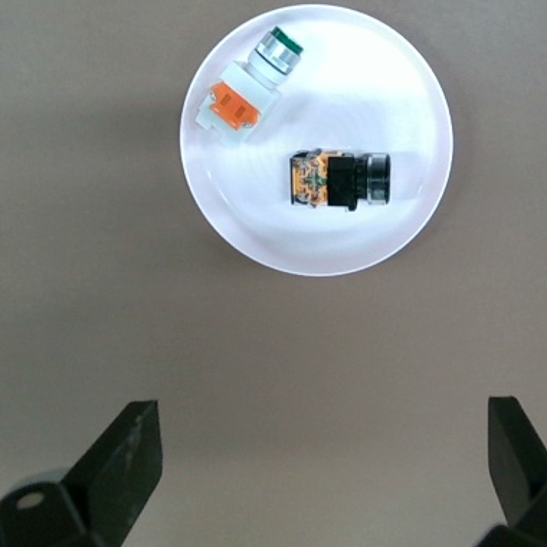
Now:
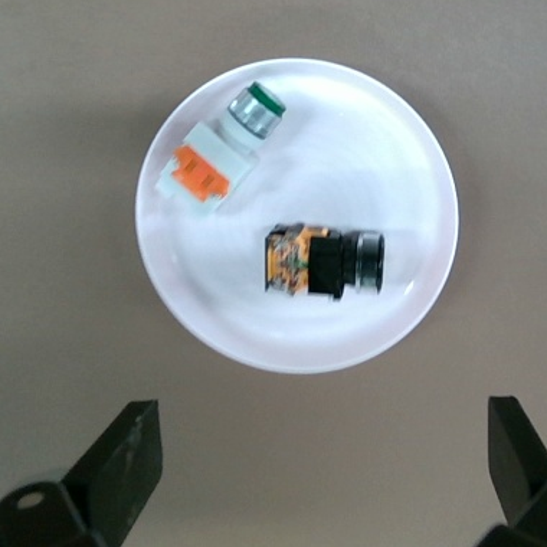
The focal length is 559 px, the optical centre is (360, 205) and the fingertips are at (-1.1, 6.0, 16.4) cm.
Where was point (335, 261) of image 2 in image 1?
[349, 177]
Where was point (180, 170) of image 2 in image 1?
[216, 103]
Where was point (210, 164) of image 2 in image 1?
[242, 97]
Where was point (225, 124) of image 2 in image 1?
[253, 63]
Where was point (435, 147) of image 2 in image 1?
[431, 77]
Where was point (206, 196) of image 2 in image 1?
[239, 125]
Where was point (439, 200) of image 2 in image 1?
[436, 125]
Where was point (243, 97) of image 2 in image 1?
[268, 39]
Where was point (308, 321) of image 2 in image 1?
[327, 232]
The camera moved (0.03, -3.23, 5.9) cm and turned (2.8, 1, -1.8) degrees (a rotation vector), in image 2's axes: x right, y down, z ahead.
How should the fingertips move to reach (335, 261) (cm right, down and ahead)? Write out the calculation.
Same point in image 1: (349, 177)
Lens distortion: small
Corrected for the turn = (349, 177) rotated by (-2.8, -1, 1.8) degrees = (340, 204)
Disparity in y = 204 − 261 = -57 px
Pixels from centre = 204 − 205 = -1 px
Depth = (focal length × move down − pixels from centre × move ahead) ÷ disparity = (559 × (-3.23) − (-1) × 5.9) ÷ (-57) = (-1805.57 − (-5.9)) ÷ (-57) = -1799.67 ÷ (-57) = 31.6 cm
Right of the camera = (x − centre x) × depth ÷ focal length = (335 − 360) × 31.6 ÷ 559 = -1.4 cm
Down from the camera = (y − centre y) × depth ÷ focal length = (261 − 205) × 31.6 ÷ 559 = 3.2 cm
Offset = (right, down, depth) − fingertips = (-1.4, 3.2, 31.6) − (-1.1, 6.0, 16.4) = (-0.3, -2.8, 15.2) cm
Would closing now pinch that exact spot? no
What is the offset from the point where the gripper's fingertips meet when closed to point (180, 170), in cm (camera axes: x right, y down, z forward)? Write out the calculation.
Same point in image 1: (216, 103)
Lens distortion: small
Corrected for the turn = (216, 103) rotated by (-2.8, -1, 1.8) degrees = (210, 126)
Disparity in y = 126 − 170 = -44 px
Pixels from centre = 126 − 205 = -79 px
Depth = (focal length × move down − pixels from centre × move ahead) ÷ disparity = (559 × (-3.23) − (-79) × 5.9) ÷ (-44) = (-1805.57 − (-466.1)) ÷ (-44) = -1339.47 ÷ (-44) = 30.4 cm
Right of the camera = (x − centre x) × depth ÷ focal length = (180 − 360) × 30.4 ÷ 559 = -9.8 cm
Down from the camera = (y − centre y) × depth ÷ focal length = (170 − 205) × 30.4 ÷ 559 = -1.9 cm
Offset = (right, down, depth) − fingertips = (-9.8, -1.9, 30.4) − (-1.1, 6.0, 16.4) = (-8.7, -7.9, 14.0) cm
Would closing now pinch that exact spot? no
